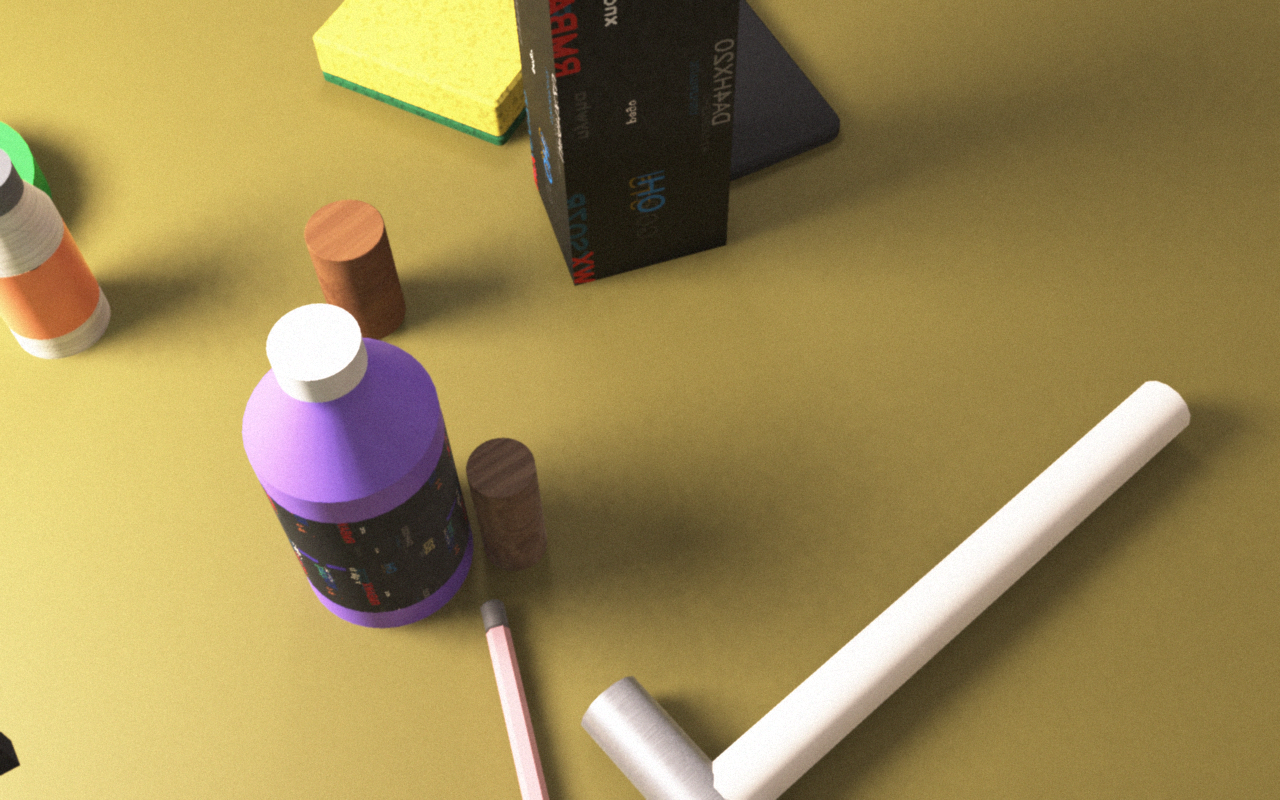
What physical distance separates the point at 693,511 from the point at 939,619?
112 millimetres

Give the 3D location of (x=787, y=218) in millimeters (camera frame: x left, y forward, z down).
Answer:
(-70, 668, -86)

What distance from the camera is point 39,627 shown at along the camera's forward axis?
560mm

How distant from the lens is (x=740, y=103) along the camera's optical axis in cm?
69.8

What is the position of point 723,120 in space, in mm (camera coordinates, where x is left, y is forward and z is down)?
(-35, 588, -117)

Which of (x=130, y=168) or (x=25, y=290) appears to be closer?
(x=25, y=290)

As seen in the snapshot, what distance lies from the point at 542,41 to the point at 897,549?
247mm

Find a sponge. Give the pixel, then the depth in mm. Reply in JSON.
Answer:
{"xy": [431, 60], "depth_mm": 688}

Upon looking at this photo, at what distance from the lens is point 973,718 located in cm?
53.3

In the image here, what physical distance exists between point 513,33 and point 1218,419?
376mm

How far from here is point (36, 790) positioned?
1.718 feet

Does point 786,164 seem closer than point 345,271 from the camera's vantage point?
No

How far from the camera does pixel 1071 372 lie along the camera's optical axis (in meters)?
0.617

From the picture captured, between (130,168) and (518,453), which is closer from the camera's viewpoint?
(518,453)

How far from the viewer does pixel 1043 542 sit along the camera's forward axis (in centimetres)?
55.0

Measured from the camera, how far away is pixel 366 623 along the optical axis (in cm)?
55.4

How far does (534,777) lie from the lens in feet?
1.687

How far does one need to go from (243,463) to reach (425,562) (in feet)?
0.392

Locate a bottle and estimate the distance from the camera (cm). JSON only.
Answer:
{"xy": [359, 470], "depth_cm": 46.8}
